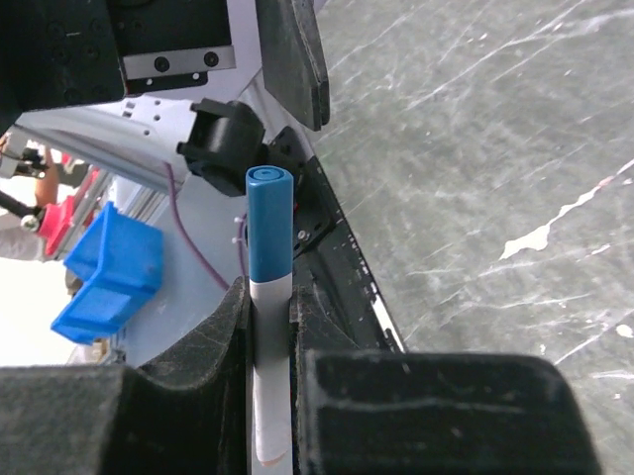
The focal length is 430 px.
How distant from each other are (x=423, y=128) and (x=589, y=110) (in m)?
0.144

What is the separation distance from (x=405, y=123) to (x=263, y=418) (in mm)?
372

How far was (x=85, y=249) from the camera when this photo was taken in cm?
78.0

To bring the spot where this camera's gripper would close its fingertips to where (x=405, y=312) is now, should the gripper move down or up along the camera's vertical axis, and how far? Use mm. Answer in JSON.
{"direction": "down", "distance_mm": 46}

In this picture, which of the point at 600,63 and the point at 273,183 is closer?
the point at 273,183

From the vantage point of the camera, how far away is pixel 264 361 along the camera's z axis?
0.413ft

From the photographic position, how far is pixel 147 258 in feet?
2.383

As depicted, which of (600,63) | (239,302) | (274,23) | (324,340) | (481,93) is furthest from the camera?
(481,93)

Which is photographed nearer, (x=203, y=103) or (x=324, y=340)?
(x=324, y=340)

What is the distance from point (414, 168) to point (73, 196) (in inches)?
51.50

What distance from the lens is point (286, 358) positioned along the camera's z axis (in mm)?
127

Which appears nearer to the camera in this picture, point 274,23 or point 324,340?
point 324,340

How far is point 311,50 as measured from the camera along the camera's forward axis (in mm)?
116

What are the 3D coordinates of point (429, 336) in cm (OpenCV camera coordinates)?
(8.9, 7.9, 34.8)

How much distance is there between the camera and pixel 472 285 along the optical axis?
337mm

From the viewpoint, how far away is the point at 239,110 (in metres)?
0.439

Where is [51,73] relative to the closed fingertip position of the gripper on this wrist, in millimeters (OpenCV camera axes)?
(-87, -80, 6)

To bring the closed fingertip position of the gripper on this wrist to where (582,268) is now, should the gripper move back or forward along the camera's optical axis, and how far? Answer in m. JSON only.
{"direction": "forward", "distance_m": 0.138}

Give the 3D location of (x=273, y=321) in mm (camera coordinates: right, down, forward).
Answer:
(-12, 24, 123)

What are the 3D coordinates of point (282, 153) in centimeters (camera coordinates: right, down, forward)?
(-4.2, -10.2, 52.2)

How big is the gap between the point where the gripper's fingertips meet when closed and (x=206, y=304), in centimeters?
48.2

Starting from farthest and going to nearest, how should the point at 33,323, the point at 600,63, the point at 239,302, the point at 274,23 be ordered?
the point at 33,323, the point at 600,63, the point at 274,23, the point at 239,302

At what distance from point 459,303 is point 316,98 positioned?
26.4 cm

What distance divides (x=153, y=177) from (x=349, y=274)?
48.4 centimetres

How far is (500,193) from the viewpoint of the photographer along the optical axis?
345mm

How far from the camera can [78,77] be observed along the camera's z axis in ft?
0.521

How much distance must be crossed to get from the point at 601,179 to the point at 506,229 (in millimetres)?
68
